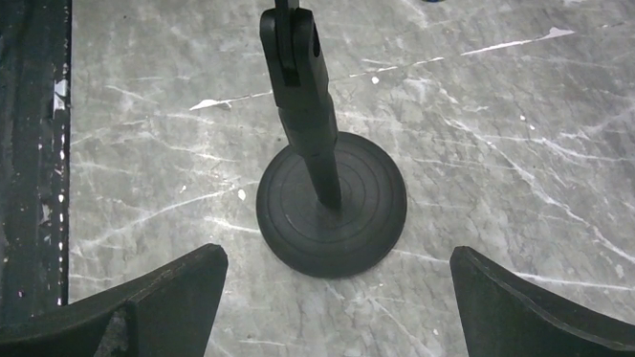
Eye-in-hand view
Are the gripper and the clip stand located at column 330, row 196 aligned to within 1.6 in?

no

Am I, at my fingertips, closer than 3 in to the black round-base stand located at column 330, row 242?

no

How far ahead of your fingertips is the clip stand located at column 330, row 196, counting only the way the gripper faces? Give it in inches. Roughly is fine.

4 in

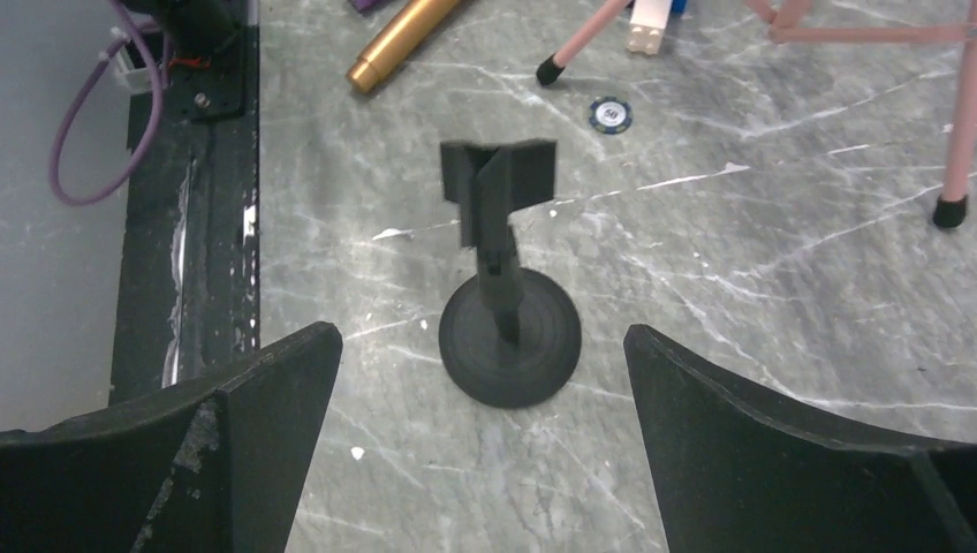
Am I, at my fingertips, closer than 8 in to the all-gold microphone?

no

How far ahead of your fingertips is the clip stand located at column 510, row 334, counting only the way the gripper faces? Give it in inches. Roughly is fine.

5 in

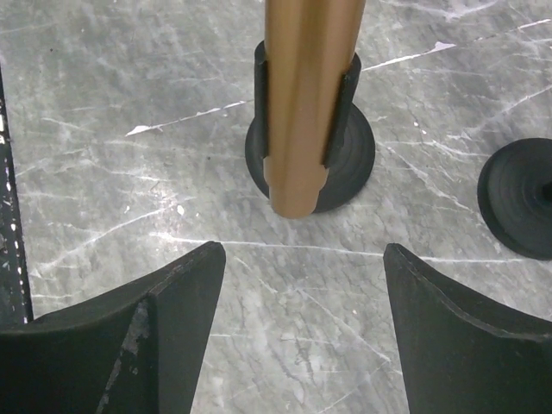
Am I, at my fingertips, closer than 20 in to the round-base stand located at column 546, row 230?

yes

